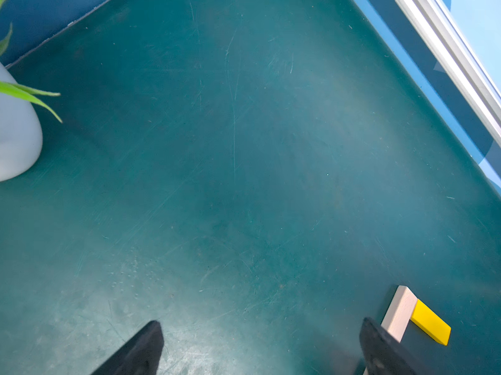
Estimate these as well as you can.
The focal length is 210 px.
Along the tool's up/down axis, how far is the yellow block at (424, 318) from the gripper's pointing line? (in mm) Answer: 211 mm down.
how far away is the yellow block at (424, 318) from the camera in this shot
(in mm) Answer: 315 mm.
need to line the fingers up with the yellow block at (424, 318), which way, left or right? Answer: Right.
